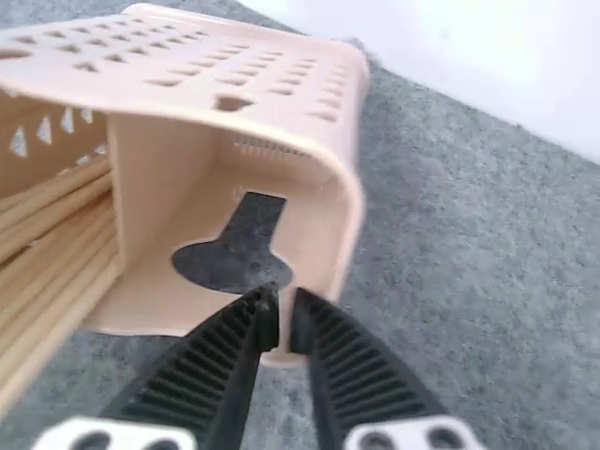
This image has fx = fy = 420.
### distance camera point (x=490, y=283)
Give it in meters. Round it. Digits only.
0.24

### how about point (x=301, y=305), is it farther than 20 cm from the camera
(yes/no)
No.

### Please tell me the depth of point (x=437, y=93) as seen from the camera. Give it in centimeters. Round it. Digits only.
30

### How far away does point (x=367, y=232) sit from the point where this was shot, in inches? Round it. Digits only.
10

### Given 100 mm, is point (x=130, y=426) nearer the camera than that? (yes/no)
Yes.

